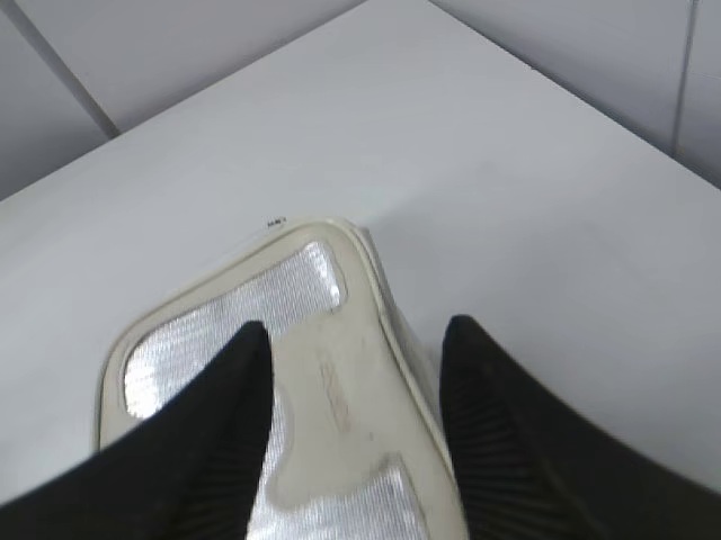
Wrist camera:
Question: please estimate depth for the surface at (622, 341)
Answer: 29.2 centimeters

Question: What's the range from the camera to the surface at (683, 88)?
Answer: 38.6 centimeters

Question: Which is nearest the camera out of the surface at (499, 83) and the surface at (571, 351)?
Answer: The surface at (571, 351)

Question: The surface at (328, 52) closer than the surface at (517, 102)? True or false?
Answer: False

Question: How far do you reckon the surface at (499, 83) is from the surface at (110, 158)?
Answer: 40.7 centimeters

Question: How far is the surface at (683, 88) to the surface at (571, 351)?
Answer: 21.8 centimeters

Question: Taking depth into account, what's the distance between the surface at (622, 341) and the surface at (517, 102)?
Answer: 22.2 centimeters

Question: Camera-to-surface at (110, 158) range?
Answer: 59.4 centimeters

